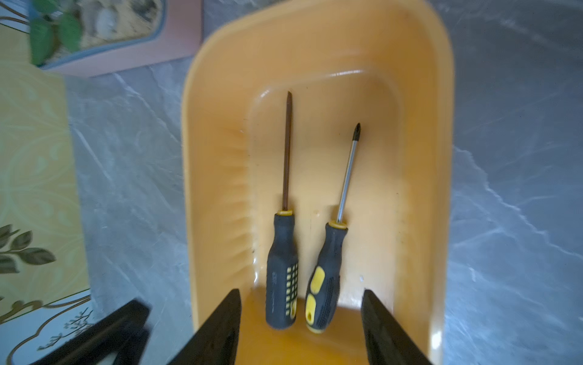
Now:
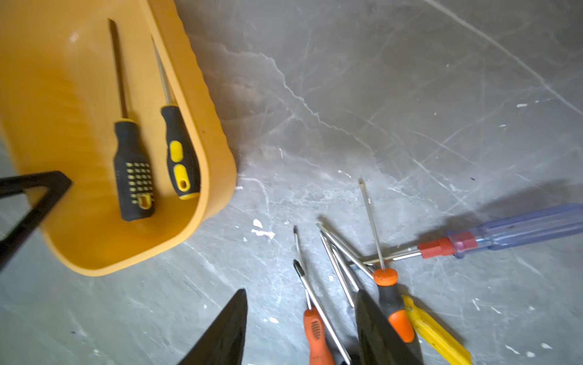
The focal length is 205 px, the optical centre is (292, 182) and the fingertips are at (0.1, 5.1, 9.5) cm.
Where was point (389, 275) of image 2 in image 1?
out of view
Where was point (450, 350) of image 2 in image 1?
out of view
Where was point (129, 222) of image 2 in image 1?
[274, 330]
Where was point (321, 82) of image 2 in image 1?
[554, 189]
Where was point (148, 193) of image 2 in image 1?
[295, 300]
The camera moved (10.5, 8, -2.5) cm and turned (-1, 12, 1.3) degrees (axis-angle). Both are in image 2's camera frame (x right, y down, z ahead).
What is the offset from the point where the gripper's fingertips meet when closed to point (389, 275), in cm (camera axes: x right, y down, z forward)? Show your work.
In image 1: out of view, so can't triangulate
Depth by eye ≈ 16.3 cm
Right of the camera ≈ 7.7 cm
Down from the camera ≈ 6.8 cm
From the fingertips = (right, down, depth) - fingertips = (7.7, 6.8, 16.3) - (0.1, 5.1, 9.5) = (7.6, 1.7, 6.8) cm
Would the fingertips close on that exact spot? no
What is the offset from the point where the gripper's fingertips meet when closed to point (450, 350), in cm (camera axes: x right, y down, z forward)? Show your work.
In image 1: out of view, so can't triangulate
Depth by eye ≈ 16.3 cm
Right of the camera ≈ 12.6 cm
Down from the camera ≈ 12.5 cm
From the fingertips = (right, down, depth) - fingertips = (12.6, 12.5, 16.3) - (0.1, 5.1, 9.5) = (12.5, 7.4, 6.8) cm
Would the fingertips close on that exact spot? no
